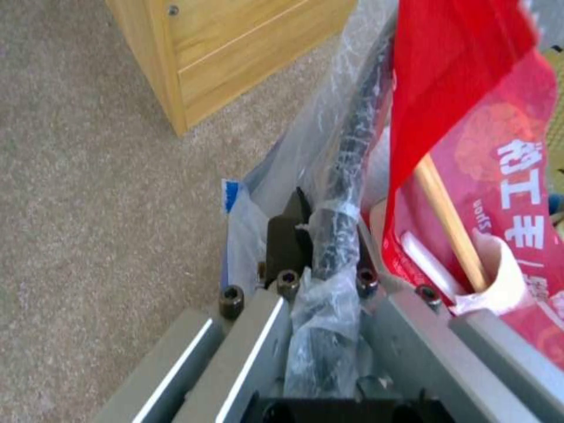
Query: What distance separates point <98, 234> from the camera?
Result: 36.0 cm
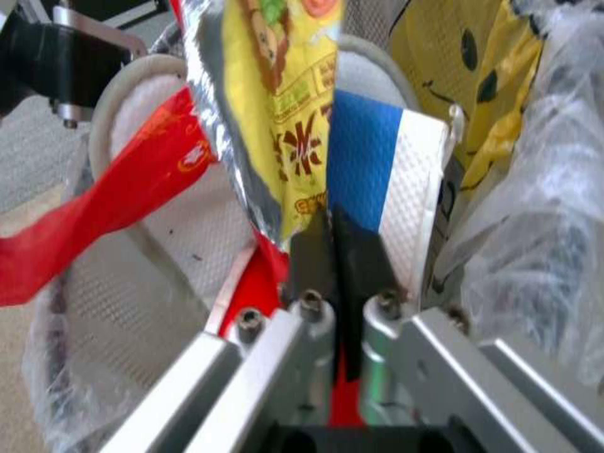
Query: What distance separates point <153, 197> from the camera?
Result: 12.7 cm
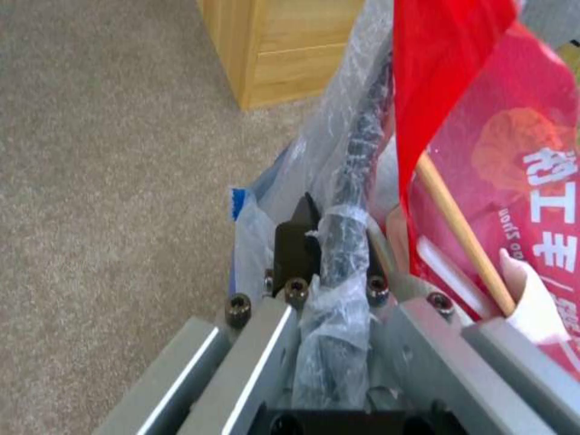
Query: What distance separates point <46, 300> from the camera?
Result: 33.5 cm
